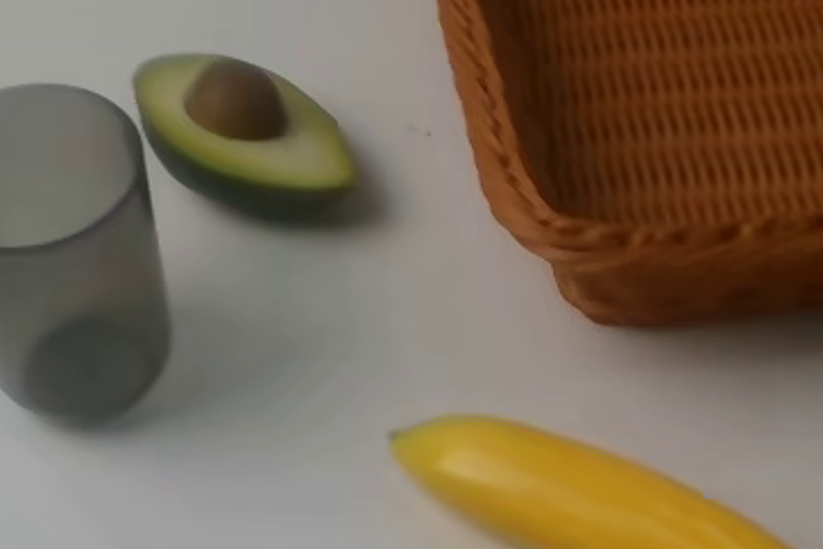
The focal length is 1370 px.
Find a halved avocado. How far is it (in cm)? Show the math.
Pixel: (241, 134)
Edge pixels: (134, 89), (355, 184)
Apparent span = sqrt((355 - 134)^2 + (184 - 89)^2) = 241 px
Physical span: about 8.9 cm
Depth = focal length * physical span / apparent span = 1370 * 8.9 / 241 = 50.6 cm
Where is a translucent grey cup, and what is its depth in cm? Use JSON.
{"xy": [44, 250], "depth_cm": 38.6}
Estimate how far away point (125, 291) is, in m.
0.419
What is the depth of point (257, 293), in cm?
49.7
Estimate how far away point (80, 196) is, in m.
0.449
